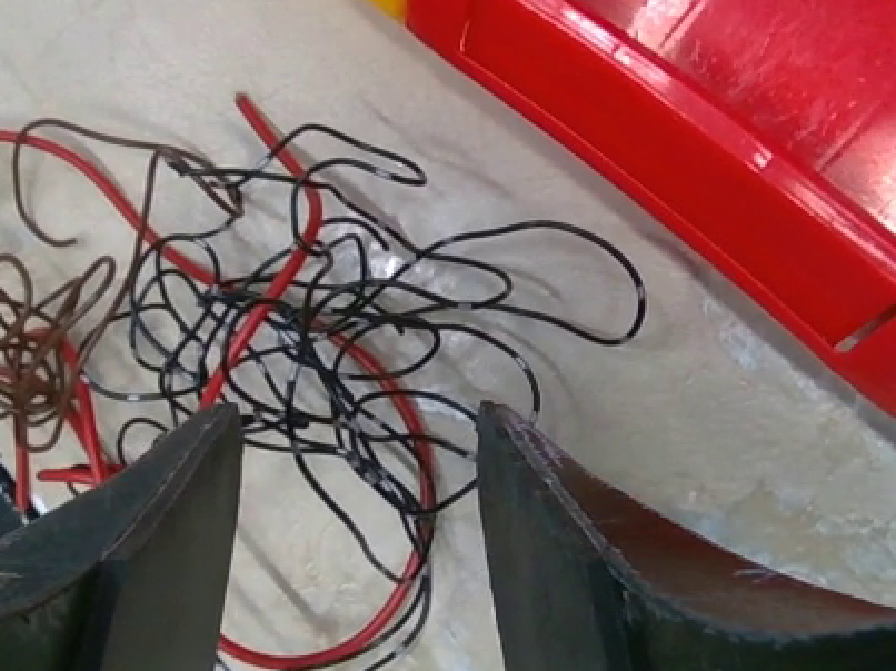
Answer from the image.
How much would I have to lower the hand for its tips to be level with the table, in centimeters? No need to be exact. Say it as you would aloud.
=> Seven centimetres.
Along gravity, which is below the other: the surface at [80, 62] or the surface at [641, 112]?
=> The surface at [80, 62].
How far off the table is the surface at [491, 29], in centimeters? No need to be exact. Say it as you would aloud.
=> Four centimetres.
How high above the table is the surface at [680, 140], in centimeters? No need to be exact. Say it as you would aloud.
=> Four centimetres.
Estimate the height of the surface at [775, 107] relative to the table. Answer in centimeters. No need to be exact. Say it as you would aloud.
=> Zero centimetres.
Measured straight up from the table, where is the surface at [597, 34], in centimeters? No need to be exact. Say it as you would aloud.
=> Four centimetres.
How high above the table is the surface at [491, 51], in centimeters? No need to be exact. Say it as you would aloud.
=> Four centimetres.
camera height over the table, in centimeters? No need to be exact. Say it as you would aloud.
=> Twenty centimetres.
